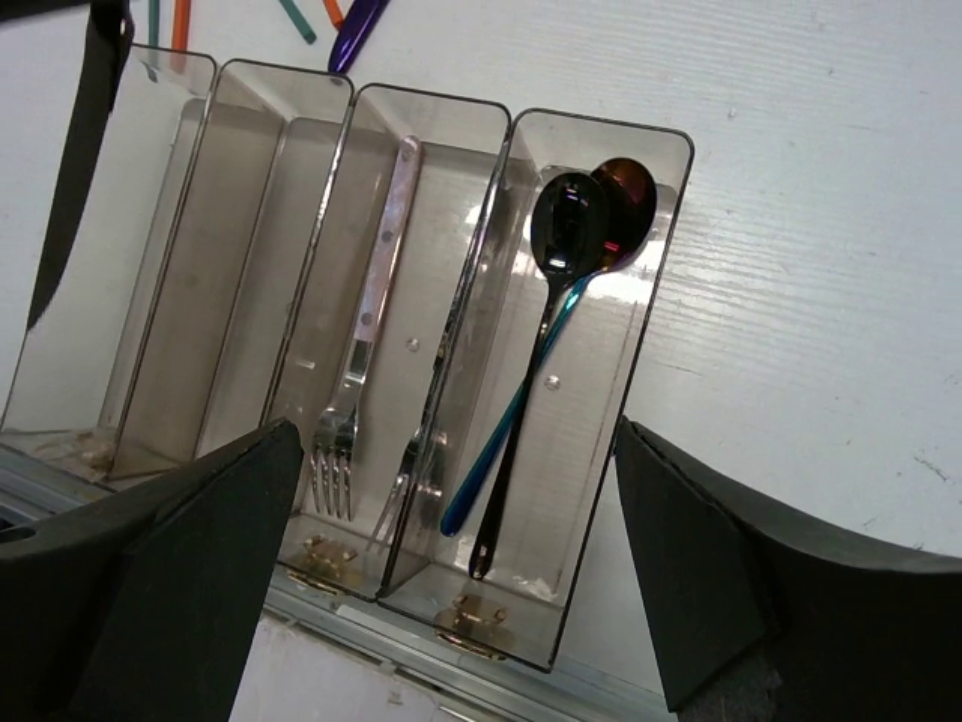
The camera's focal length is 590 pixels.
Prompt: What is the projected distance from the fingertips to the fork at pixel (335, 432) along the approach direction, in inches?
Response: Roughly 3.6 inches

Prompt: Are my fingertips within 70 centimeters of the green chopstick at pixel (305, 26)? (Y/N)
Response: Y

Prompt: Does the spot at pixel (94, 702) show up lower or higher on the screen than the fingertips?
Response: Lower

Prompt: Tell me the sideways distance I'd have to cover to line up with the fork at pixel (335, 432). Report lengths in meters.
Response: 0.072 meters left

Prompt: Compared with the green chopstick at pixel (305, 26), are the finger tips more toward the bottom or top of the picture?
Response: Bottom

